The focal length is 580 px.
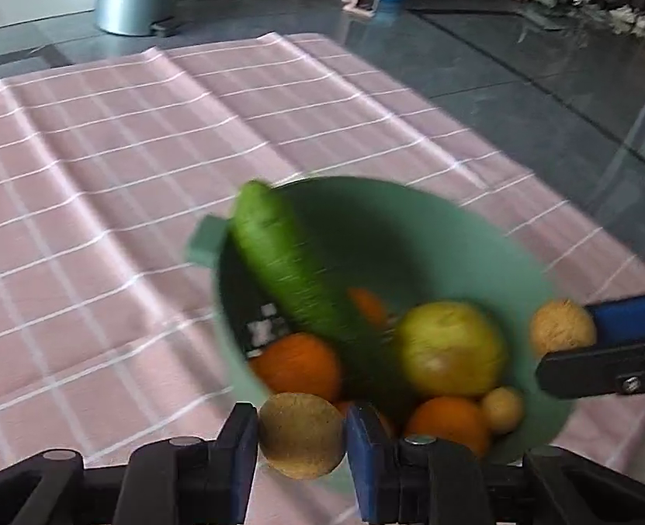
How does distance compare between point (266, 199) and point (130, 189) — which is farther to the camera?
point (130, 189)

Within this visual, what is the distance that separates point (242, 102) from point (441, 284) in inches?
11.12

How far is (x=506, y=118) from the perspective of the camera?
5.743 ft

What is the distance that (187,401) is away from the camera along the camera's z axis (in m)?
0.293

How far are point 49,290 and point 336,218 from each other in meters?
0.179

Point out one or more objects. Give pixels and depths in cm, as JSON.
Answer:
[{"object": "small round tan fruit", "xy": [299, 435], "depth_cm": 14.2}, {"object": "yellow-green apple", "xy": [449, 346], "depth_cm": 29.8}, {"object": "cucumber", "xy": [284, 257], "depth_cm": 26.6}, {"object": "green bowl", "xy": [462, 235], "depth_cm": 35.3}]

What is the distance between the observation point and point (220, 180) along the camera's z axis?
1.446 ft

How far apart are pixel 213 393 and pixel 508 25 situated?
295.8 centimetres

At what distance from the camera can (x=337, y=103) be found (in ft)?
1.928

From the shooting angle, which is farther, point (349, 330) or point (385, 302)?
point (385, 302)

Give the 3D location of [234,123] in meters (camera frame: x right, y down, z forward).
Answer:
(-0.078, -0.124, 0.502)

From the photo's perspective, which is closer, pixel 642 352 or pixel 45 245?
pixel 642 352

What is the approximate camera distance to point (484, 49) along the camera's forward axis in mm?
2263

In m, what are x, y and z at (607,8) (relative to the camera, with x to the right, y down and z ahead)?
(2.568, -2.289, 4.401)

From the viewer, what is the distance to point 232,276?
0.879ft

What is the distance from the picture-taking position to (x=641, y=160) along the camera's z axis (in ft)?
6.359

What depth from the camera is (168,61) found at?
558mm

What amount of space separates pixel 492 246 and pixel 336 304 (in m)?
0.124
